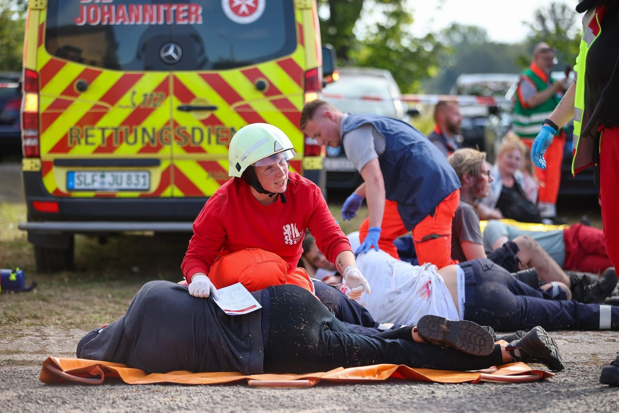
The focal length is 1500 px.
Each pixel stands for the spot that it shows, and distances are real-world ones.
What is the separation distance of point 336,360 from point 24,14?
3075 cm

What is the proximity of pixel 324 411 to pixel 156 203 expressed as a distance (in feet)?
19.9

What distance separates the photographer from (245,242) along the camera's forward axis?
719 centimetres

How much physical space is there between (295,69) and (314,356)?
5074 millimetres

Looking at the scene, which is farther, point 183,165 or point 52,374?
point 183,165

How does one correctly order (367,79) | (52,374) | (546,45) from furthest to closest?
1. (367,79)
2. (546,45)
3. (52,374)

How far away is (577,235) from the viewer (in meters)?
11.7

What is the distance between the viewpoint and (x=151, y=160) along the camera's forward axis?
11.4 metres

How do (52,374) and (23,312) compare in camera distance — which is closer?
(52,374)

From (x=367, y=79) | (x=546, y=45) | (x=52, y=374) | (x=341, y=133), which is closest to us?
(x=52, y=374)

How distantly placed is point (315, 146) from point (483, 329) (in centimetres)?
513

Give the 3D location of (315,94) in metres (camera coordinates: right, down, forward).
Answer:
(0.04, -0.86, 11.49)

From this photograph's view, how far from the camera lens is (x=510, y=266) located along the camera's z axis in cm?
1020

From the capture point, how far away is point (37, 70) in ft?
36.9

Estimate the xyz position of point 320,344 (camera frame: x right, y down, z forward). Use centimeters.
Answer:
(5, 62, 671)

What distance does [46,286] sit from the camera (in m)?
11.8

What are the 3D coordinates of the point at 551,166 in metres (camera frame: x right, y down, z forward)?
(2.62, -0.43, 16.22)

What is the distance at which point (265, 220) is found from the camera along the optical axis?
7.20 m

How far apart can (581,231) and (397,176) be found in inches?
89.5

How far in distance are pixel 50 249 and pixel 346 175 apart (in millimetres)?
7955

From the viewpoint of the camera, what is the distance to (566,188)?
18.1 metres

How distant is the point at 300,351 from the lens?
6656mm

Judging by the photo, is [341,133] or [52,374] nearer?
[52,374]
